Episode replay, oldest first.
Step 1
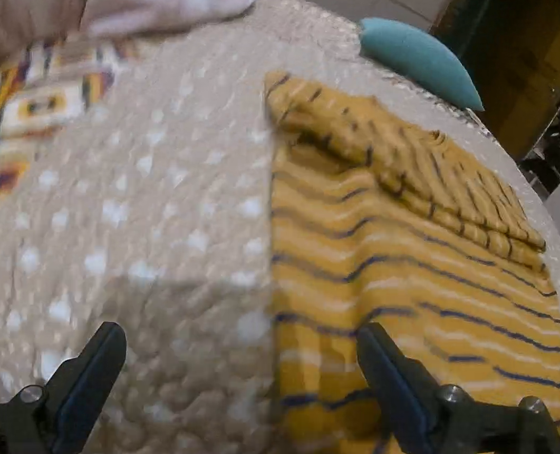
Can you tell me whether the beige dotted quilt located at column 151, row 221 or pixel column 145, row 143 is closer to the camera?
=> beige dotted quilt located at column 151, row 221
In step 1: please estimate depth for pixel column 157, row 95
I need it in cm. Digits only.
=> 28.3
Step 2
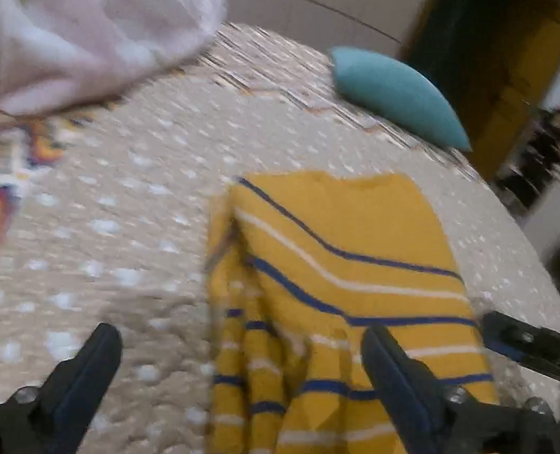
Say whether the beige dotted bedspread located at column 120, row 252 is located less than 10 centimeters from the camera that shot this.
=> No
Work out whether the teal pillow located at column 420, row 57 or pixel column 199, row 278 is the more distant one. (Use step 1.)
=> teal pillow located at column 420, row 57
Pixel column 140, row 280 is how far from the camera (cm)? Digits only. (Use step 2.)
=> 19.2
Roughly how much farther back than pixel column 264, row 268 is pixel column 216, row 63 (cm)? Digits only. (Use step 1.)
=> 19.6
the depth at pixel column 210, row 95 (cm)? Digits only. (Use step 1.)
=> 31.7
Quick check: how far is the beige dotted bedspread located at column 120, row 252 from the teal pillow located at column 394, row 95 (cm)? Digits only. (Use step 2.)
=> 74.3
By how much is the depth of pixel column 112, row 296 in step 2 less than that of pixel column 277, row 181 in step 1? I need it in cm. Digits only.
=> 6.8
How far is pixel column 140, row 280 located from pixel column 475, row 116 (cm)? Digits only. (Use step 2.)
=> 320.5
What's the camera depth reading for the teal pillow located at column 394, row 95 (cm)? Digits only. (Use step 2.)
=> 72.6
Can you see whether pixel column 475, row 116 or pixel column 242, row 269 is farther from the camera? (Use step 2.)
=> pixel column 475, row 116
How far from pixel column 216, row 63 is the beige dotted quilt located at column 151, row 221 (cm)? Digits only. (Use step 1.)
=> 29.7
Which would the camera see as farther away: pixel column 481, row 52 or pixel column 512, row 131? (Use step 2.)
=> pixel column 481, row 52
